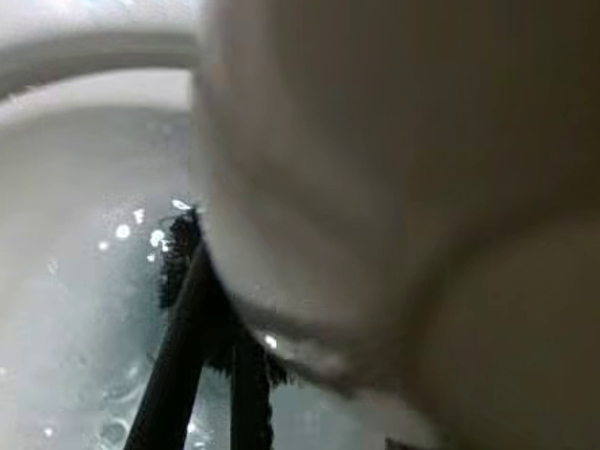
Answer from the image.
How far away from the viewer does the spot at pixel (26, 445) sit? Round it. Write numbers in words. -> Fifteen inches
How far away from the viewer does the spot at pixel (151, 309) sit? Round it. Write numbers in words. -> Sixteen inches
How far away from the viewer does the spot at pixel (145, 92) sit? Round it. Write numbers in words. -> Eleven inches
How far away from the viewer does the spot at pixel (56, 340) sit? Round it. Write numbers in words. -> Fifteen inches
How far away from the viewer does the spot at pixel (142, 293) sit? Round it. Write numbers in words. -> Fifteen inches
